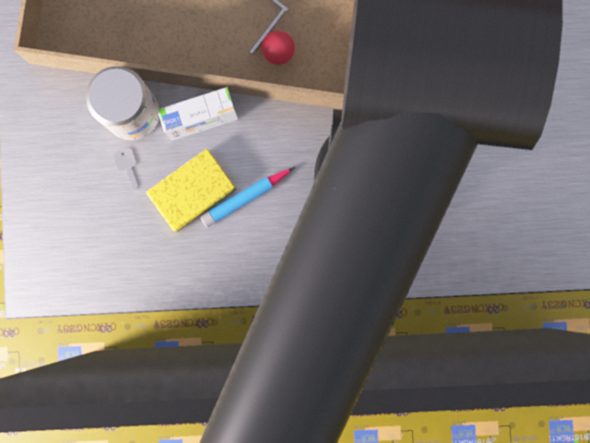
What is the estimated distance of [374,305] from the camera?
689mm

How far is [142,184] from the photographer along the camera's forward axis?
133.4 centimetres

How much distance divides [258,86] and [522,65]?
655 millimetres

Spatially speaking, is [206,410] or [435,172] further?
[206,410]

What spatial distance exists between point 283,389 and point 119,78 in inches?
24.03

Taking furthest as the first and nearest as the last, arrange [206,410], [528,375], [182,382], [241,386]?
[182,382], [528,375], [206,410], [241,386]

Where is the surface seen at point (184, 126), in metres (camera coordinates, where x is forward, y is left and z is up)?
(1.273, 0.125, 0.107)

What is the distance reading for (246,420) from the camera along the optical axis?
0.71m

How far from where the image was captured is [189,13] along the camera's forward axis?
1.34 m

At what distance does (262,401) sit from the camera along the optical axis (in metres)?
0.70

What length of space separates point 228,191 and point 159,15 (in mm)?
231

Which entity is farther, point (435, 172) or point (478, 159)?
point (478, 159)

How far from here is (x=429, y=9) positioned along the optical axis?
64.0cm

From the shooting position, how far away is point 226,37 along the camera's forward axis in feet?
4.40

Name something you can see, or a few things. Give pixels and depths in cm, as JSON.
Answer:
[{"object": "key", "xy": [126, 164], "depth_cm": 133.2}, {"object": "sponge", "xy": [191, 190], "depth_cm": 130.7}]

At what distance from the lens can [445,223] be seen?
1330 mm

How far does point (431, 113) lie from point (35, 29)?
794 millimetres

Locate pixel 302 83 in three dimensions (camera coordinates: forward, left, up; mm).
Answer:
(1338, -9, 164)
